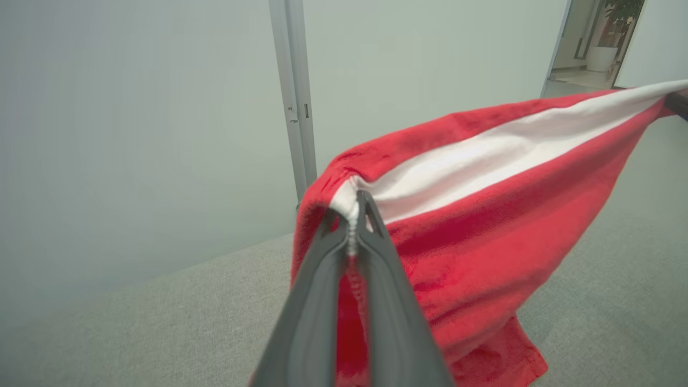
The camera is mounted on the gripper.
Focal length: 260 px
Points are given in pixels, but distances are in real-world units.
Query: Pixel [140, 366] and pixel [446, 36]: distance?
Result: The distance is about 0.915 m.
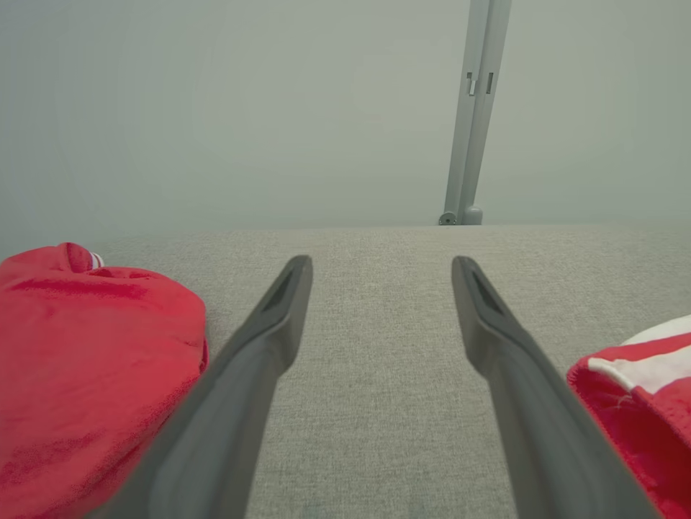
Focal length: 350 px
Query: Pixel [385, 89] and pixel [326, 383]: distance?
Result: The distance is about 0.522 m.
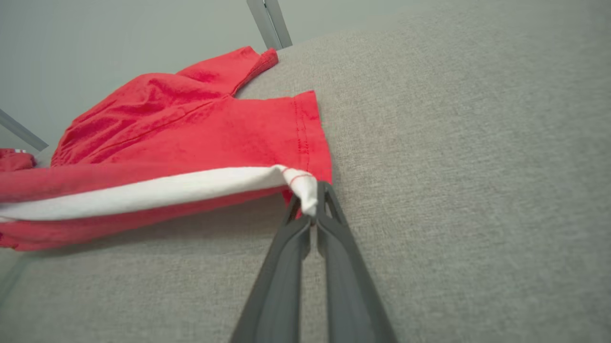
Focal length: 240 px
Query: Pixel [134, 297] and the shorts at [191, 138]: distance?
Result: The distance is about 0.130 m.
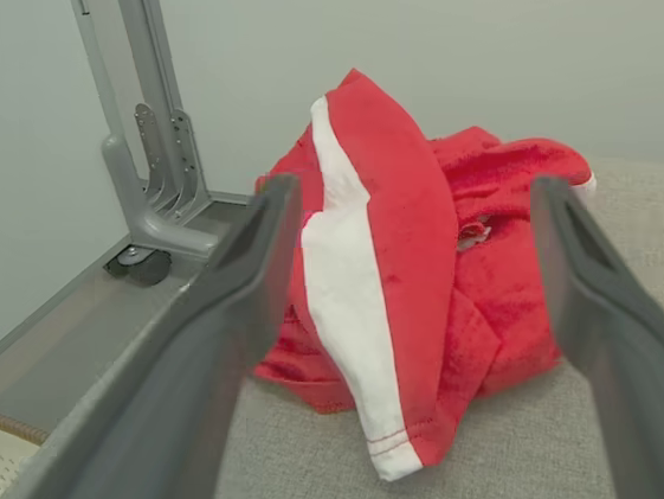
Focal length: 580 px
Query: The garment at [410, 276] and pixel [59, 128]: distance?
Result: The distance is about 0.699 m.
